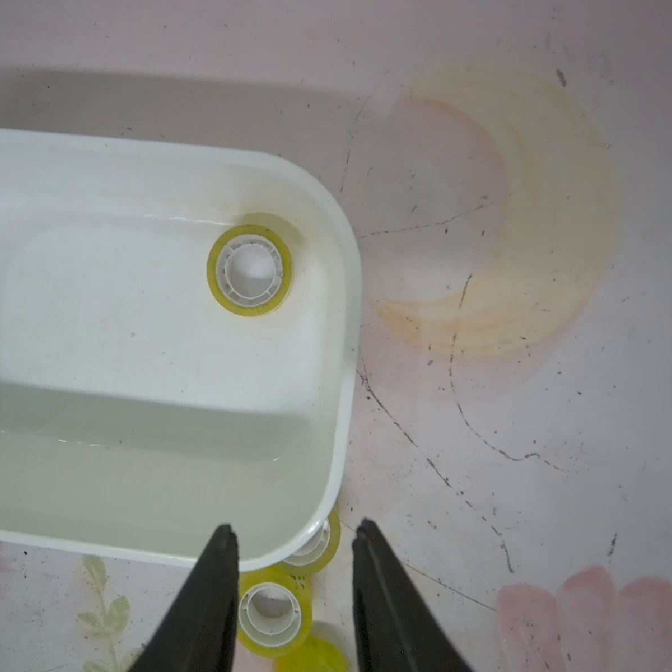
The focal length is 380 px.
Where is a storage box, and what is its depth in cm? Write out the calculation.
Pixel: (84, 143)
Endpoints: (53, 549), (91, 136)
Span in pixels = √((91 − 53)² + (549 − 136)²) = 415 px
True span ≈ 16.6 cm
Depth = focal length × true span ÷ span in pixels = 380 × 16.6 ÷ 415 = 15.2 cm
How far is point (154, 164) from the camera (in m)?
0.166
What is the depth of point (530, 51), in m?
0.205
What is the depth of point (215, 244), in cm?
20.1
